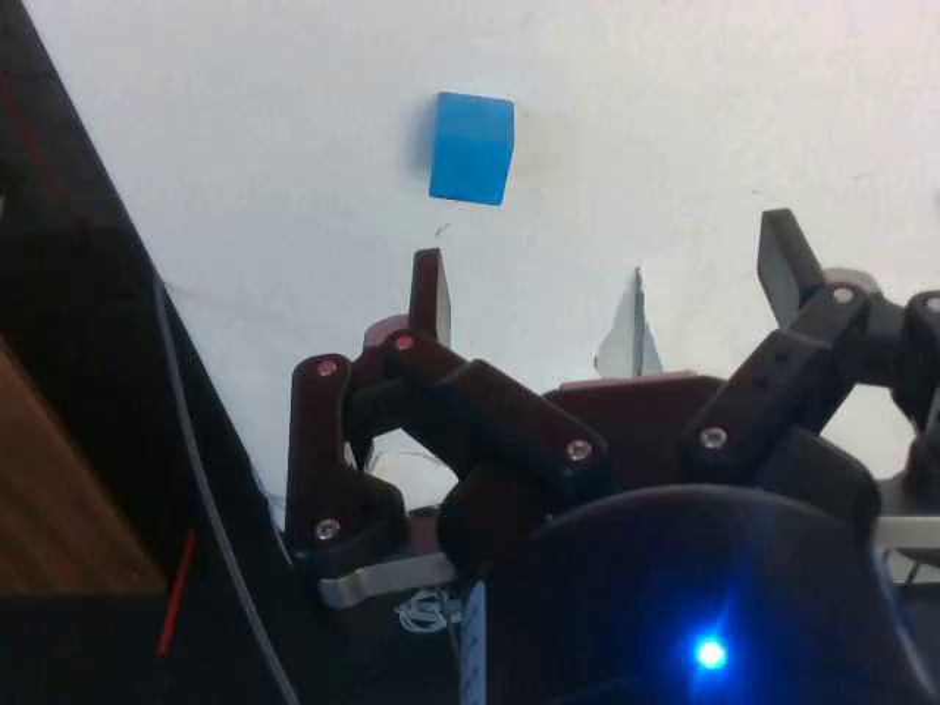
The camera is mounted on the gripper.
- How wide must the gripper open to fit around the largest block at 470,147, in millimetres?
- Around 50 mm across.
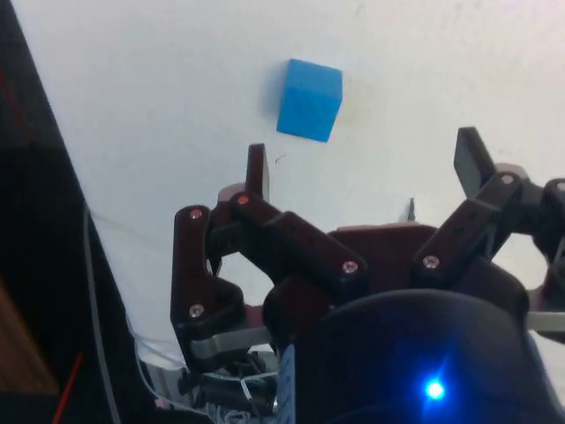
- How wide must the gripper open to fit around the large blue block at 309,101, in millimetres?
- Around 49 mm across.
